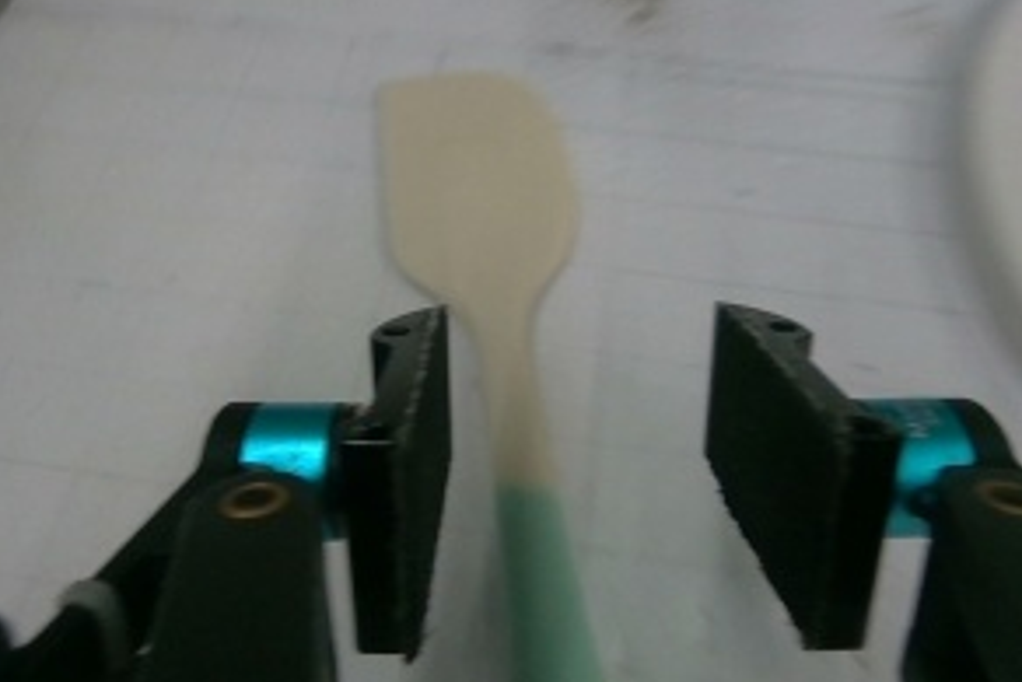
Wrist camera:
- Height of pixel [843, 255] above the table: 0.0 cm
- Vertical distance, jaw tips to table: 3.4 cm
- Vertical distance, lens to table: 13.7 cm
